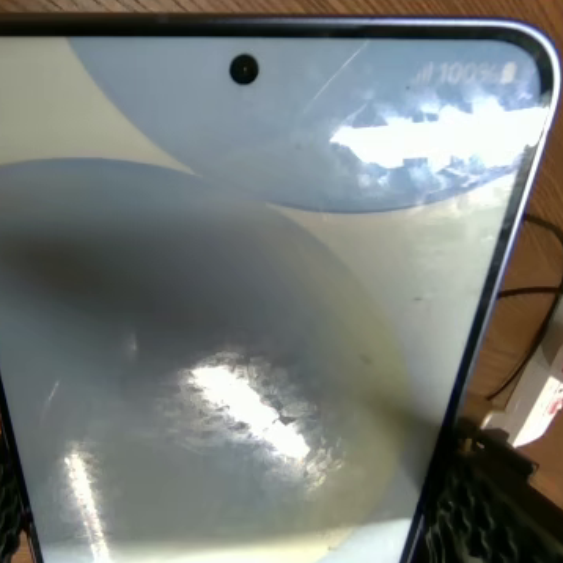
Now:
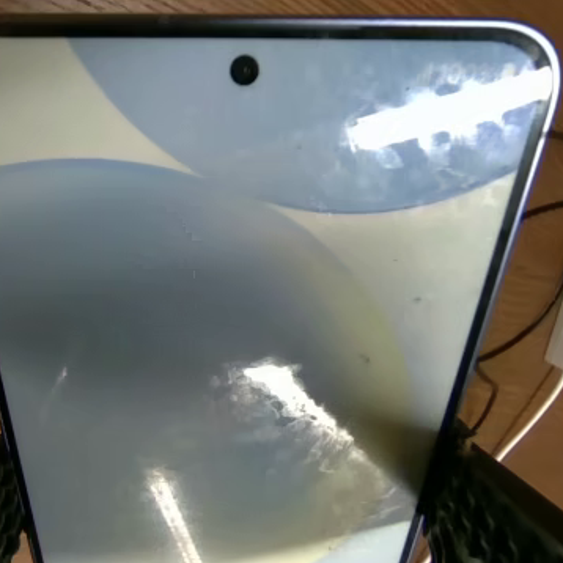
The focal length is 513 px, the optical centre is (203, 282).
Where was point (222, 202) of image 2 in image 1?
moved
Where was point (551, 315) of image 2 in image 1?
[507, 390]
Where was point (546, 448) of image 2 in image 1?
hidden
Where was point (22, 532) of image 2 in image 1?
on the gripper
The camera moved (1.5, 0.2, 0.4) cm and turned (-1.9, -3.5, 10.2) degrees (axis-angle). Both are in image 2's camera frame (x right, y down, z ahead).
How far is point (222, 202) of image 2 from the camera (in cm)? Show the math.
Same point in image 1: it moved, so can't triangulate
Depth by eye ≈ 6.7 cm
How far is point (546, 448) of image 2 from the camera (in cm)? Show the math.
Same point in image 1: hidden, so can't triangulate
Depth by eye ≈ 65.0 cm
